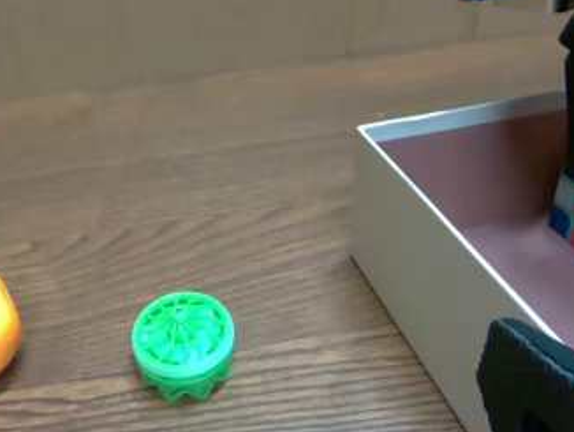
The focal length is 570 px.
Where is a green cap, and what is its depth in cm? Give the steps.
Position in the image: (182, 327)
Endpoints: (183, 291), (183, 394)
Span in the image = 394 - 291 = 103 px
True span ≈ 5.2 cm
Distance from the camera = focal length * true span / span in the image = 570 * 5.2 / 103 = 28.8 cm
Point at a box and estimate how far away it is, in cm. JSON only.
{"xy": [463, 258], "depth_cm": 22.8}
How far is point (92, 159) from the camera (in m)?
0.480
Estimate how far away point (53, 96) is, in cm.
59.7
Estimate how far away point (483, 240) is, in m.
0.356
